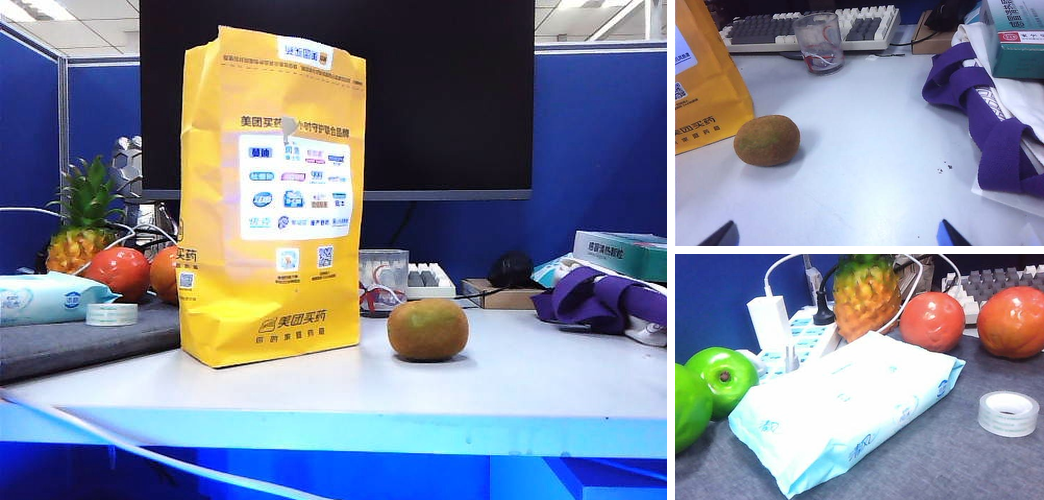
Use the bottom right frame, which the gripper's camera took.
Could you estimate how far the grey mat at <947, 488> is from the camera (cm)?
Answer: 23.8 centimeters, roughly.
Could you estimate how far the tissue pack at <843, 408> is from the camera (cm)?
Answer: 26.8 centimeters, roughly.
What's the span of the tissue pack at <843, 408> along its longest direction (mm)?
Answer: Estimated 213 millimeters.
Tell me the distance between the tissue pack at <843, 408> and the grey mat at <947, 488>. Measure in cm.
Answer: About 10.0 centimeters, straight-line.
